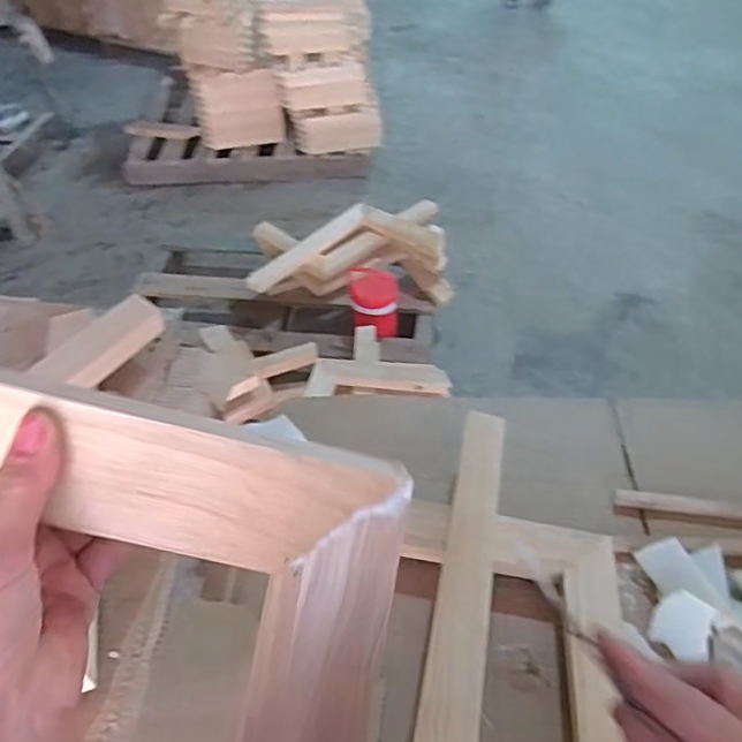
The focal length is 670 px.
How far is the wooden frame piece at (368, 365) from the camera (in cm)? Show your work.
Edge pixels: (306, 382), (450, 381)
Real span ~ 34.0 cm
Span in pixels = sqrt((450 - 306)**2 + (382 - 381)**2) = 144 px
Depth = focal length * real span / span in pixels = 670 * 34.0 / 144 = 158.2 cm
